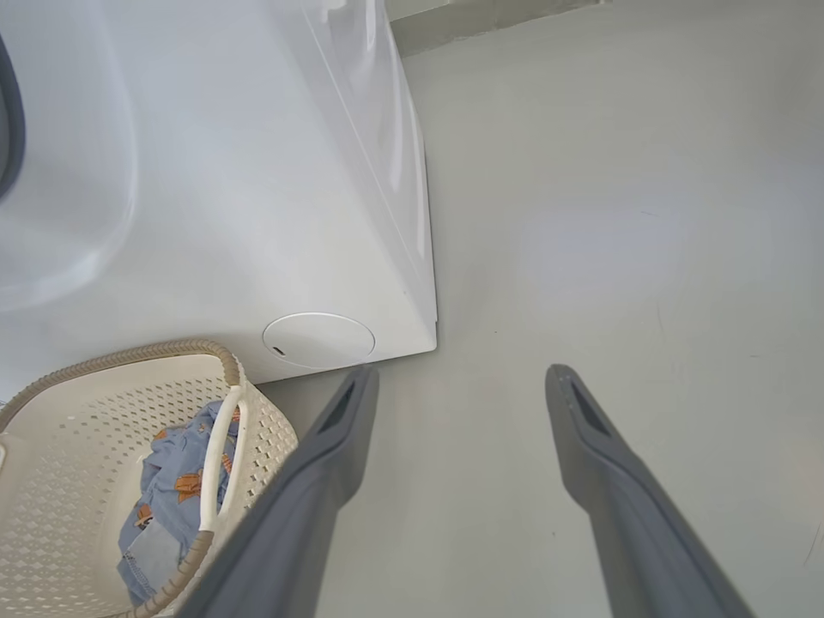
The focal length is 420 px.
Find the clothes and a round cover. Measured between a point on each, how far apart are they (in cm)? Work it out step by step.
Clothes: at (174, 480), depth ≈ 40.9 cm
Round cover: at (318, 342), depth ≈ 41.7 cm
Gap across the image ≈ 19.9 cm
Depth gap = 41.7 − 40.9 = 0.8 cm
Distance = √(gap across the image² + depth gap²) = √(19.9² + 0.8²) = 19.9 cm
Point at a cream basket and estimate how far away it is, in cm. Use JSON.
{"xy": [69, 412], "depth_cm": 41.9}
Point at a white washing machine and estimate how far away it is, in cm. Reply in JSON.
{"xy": [200, 171], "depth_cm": 25.1}
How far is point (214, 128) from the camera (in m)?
0.23
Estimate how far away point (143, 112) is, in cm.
21.8
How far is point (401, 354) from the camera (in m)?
0.46
